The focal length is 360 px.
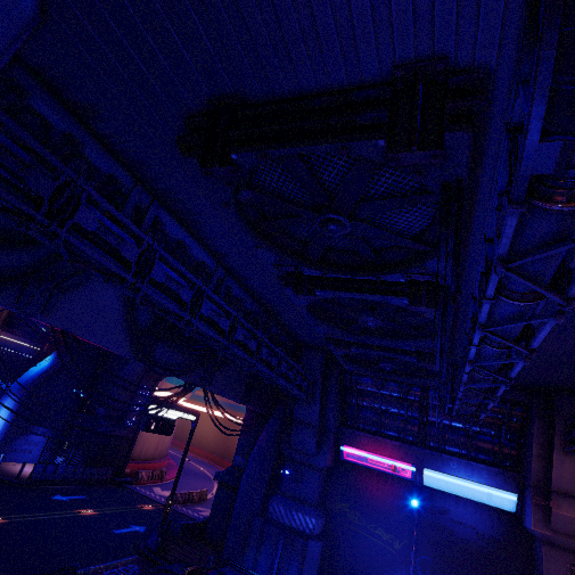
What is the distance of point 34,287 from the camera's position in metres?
9.90

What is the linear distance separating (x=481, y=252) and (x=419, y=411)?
53.5 feet

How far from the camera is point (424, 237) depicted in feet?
27.8

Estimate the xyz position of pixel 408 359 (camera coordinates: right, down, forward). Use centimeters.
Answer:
(501, 295, 1610)

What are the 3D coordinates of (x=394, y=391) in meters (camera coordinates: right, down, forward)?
(6.39, 6.19, 23.30)

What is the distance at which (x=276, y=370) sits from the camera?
1704 cm

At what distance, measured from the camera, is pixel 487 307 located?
21.4 feet

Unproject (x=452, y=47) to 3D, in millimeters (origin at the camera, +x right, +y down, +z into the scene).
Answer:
(2327, -3428, 5162)

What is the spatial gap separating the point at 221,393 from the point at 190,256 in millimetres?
9426

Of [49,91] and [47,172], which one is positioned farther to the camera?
[49,91]

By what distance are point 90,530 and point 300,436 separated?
42.2 ft

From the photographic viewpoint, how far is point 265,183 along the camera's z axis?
8.01m

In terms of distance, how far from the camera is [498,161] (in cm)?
690

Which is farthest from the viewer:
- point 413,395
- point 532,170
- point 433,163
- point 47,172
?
point 413,395

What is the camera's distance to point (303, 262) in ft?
33.4

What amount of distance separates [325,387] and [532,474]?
10.7 m

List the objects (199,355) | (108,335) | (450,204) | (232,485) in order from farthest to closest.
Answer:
1. (232,485)
2. (199,355)
3. (108,335)
4. (450,204)

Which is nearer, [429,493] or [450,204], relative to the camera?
[450,204]

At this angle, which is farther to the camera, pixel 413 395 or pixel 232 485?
pixel 232 485

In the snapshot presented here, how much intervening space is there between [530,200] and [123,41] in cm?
682

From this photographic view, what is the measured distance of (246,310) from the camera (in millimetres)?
18507

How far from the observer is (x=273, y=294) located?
16.3 m

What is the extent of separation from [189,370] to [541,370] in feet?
50.4
